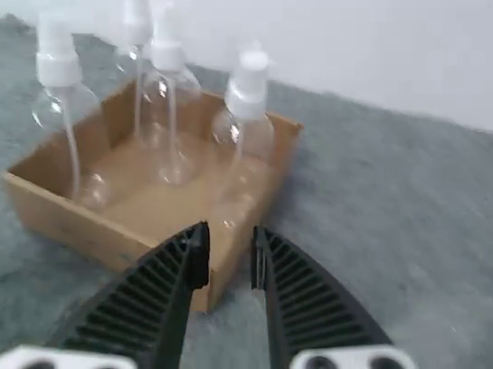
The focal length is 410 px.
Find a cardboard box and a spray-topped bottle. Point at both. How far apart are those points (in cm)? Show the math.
Cardboard box: at (115, 235), depth ≈ 25.1 cm
Spray-topped bottle: at (241, 129), depth ≈ 26.4 cm
Gap in the image plane ≈ 10.2 cm
Depth gap = 26.4 - 25.1 = 1.3 cm
Distance = √(gap in the image plane² + depth gap²) = √(10.2² + 1.3²) = 10.3 cm
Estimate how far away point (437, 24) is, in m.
0.403
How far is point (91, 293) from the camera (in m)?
0.277
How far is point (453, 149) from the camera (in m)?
0.427
